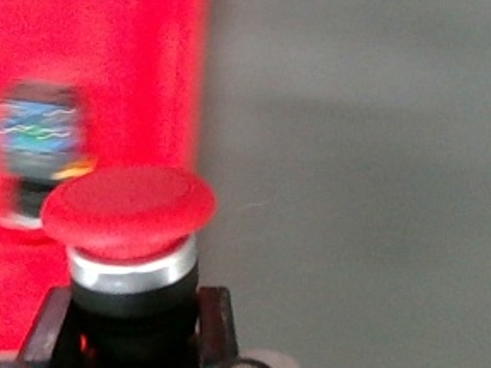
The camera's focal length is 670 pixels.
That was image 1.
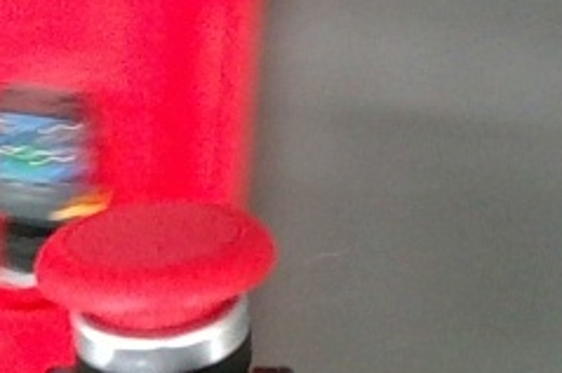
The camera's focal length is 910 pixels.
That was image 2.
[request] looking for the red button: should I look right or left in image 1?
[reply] left
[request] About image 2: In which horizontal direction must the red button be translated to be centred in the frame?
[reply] right
